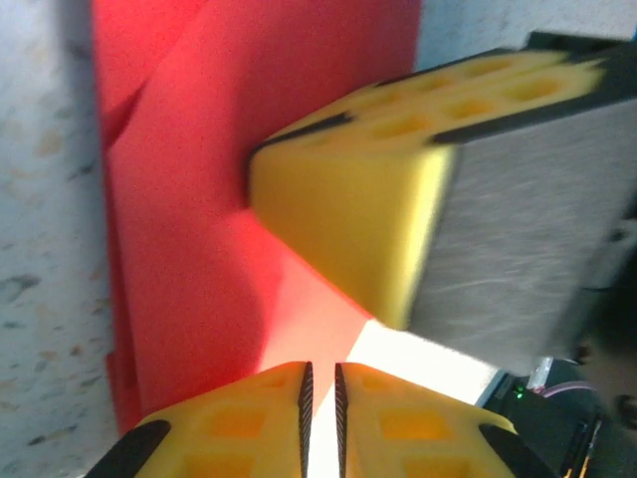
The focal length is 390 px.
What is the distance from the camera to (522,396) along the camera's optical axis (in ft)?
1.205

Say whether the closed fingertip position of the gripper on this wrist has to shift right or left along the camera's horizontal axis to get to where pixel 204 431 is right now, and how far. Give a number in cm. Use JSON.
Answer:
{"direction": "left", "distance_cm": 1.9}

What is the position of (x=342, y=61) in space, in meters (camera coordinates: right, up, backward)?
(0.006, 0.043, -0.093)

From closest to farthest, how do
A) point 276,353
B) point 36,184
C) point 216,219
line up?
point 36,184 < point 216,219 < point 276,353

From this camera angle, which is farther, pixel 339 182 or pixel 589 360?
pixel 589 360

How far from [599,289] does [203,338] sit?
0.262 feet

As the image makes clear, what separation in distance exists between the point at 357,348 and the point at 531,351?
7.4cm

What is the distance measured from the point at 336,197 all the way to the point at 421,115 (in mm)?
22

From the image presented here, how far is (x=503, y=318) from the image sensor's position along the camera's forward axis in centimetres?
7.1

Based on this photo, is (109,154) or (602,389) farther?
(602,389)

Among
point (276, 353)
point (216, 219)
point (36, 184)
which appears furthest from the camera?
point (276, 353)

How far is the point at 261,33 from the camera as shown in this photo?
0.244ft

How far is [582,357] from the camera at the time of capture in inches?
3.41

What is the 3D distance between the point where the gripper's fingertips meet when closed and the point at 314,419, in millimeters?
49

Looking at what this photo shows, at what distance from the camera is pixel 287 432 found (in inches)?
2.36

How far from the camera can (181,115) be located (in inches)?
2.66

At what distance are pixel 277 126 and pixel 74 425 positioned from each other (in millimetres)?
70

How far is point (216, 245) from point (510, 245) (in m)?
0.055

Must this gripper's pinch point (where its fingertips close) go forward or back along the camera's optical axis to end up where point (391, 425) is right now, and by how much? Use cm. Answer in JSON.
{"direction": "back", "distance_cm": 2.5}

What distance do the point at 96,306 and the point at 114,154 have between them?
26 mm

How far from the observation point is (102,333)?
6.9 centimetres

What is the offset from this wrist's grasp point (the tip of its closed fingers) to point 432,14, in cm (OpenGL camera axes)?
(3.4, 10.3, -2.6)

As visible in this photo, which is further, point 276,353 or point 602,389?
point 276,353

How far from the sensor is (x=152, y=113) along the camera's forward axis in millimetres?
64

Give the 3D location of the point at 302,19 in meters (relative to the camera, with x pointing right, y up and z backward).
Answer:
(-0.003, 0.046, -0.081)

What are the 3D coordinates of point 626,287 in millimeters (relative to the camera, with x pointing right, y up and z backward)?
(60, -10, -75)

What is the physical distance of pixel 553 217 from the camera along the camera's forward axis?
60mm
